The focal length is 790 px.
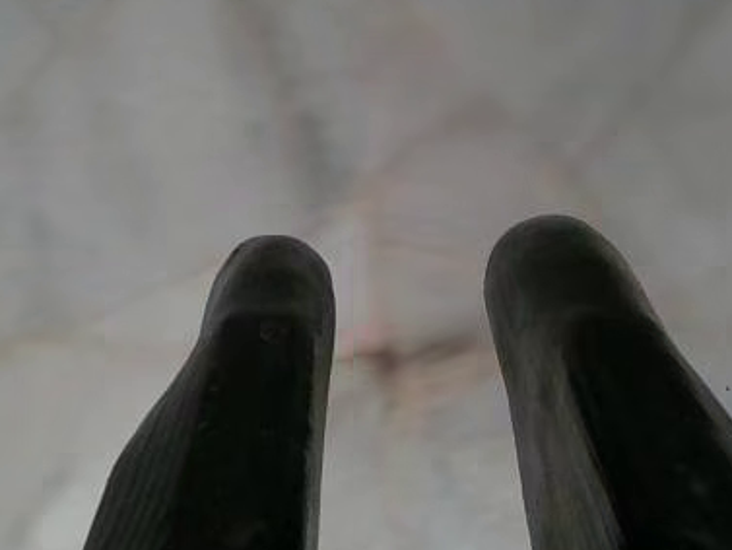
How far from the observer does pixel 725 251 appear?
0.681 m

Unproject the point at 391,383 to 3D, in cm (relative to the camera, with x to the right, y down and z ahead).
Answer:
(2.1, 9.5, 71.1)

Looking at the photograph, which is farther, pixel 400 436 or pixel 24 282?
pixel 24 282

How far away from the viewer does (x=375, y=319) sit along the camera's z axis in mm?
716

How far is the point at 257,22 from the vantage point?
761 millimetres

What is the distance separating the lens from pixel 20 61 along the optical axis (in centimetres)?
80.2

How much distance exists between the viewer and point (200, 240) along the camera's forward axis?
761mm

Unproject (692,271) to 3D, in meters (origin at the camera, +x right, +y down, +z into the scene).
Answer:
(0.275, -0.004, 0.683)

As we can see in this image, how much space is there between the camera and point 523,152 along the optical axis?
707 millimetres

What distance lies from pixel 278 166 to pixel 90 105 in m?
0.210

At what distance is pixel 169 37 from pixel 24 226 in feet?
0.778

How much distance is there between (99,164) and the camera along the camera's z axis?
2.584 feet

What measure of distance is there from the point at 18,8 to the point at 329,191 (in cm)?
38.2

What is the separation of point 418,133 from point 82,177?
1.104ft

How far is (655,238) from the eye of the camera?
68.8cm

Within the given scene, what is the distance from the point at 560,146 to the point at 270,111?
26.8 centimetres

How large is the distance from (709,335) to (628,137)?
0.182 metres

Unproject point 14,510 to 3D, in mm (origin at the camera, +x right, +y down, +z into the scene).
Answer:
(-344, 229, 795)

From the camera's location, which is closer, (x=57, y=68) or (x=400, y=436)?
(x=400, y=436)

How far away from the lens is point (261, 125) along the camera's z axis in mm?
753
